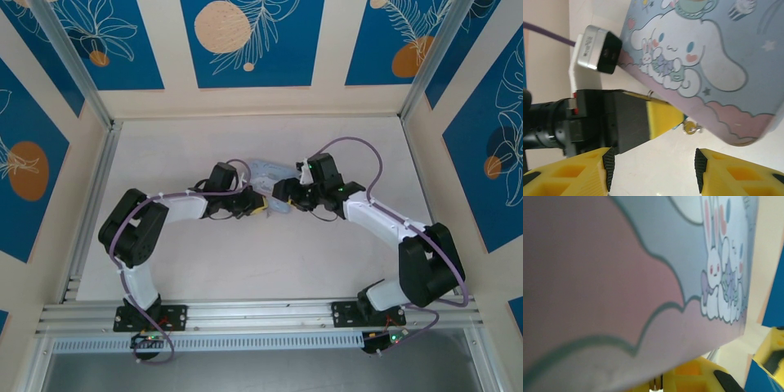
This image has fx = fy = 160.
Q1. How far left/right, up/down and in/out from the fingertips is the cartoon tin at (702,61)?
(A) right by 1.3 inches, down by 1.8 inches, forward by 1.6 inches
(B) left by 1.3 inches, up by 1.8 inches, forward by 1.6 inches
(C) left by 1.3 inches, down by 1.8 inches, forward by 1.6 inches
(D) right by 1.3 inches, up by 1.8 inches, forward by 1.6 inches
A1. D

